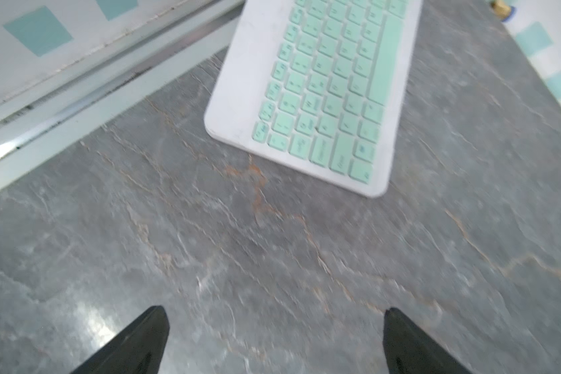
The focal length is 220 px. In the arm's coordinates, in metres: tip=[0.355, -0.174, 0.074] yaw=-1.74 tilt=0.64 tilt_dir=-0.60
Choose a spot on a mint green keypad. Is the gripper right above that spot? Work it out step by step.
Mint green keypad: at (320, 120)
Spot straight below the gripper: (241, 275)
Offset right in the image ≈ 0.062 m
Offset up in the image ≈ 0.117 m
Image right, in the arm's axes = (cos(yaw), sin(yaw)) = (cos(-1.74), sin(-1.74)) = (-0.168, -0.986)
Image up, in the arm's axes = (-sin(yaw), cos(yaw)) = (0.986, -0.168)
Move = offset right * image right + offset up * image up = 0.062 * (-0.168, -0.986) + 0.117 * (0.986, -0.168) = (0.105, -0.081) m
Target = tip + move = (0.355, -0.174) + (0.105, -0.081) = (0.460, -0.255) m
Distance to move = sqrt(0.105^2 + (-0.081)^2) = 0.133 m
Lined up (within 0.02 m)? 0.133 >= 0.02, so no
